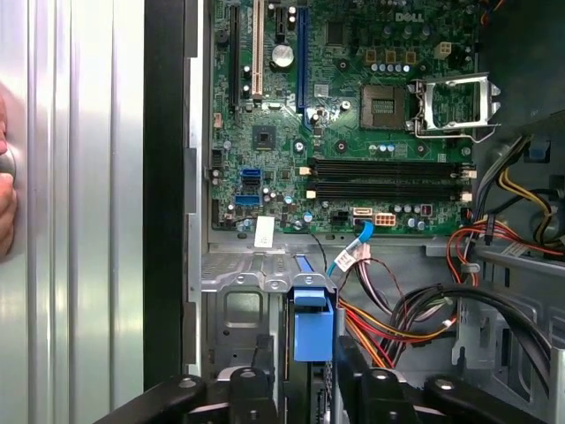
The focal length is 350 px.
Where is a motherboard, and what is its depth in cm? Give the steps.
Position in the image: (324, 86)
Endpoints: (213, 114), (486, 118)
Apparent size = sqrt((486 - 213)^2 + (118 - 114)^2) = 273 px
Real size: about 24.2 cm
Distance = focal length * real size / apparent size = 350 * 24.2 / 273 = 31.0 cm
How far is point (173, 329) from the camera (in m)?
0.169
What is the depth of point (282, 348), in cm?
19.2
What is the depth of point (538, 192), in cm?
33.9
